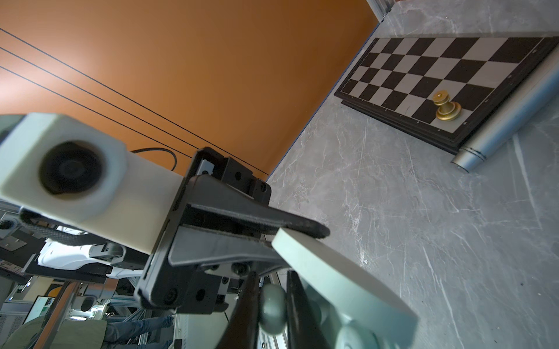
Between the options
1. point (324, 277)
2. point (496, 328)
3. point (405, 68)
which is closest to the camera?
point (324, 277)

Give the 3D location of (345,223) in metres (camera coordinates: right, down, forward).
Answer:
(0.148, 0.104, 0.399)

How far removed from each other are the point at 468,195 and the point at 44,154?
0.410 metres

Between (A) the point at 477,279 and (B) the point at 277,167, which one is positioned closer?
(A) the point at 477,279

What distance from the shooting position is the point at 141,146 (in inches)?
23.12

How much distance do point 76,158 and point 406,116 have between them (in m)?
0.426

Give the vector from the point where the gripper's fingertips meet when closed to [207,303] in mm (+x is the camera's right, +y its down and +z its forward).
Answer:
(-43, 34, 36)

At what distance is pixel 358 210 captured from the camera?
0.389 m

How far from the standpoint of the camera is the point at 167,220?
126 mm

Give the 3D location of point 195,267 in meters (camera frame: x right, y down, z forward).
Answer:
(-0.044, 0.052, 0.111)

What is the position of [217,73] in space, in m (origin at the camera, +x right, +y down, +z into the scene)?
(-0.156, -0.251, 0.553)

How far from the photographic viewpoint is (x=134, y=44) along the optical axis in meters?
0.473

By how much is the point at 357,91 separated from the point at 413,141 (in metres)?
0.177

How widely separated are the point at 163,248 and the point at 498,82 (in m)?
0.429

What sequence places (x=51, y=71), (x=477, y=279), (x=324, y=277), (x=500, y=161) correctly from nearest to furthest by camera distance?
(x=324, y=277) → (x=477, y=279) → (x=500, y=161) → (x=51, y=71)

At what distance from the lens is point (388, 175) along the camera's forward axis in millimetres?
371

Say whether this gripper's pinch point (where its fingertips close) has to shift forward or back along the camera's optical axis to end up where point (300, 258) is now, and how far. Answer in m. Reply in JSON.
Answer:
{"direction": "back", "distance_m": 0.024}

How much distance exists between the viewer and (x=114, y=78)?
19.41 inches

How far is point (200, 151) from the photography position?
149 mm

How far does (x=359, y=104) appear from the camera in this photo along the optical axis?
449 mm

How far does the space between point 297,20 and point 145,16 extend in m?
0.383

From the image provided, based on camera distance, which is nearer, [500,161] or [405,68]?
[500,161]

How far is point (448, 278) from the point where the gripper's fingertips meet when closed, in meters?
0.296

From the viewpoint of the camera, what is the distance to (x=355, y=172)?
1.412 feet

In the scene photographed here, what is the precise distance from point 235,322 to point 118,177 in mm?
77

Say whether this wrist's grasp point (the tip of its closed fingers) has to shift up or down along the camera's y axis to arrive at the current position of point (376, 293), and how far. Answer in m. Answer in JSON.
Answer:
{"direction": "up", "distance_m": 0.018}

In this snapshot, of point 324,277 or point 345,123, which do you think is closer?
point 324,277
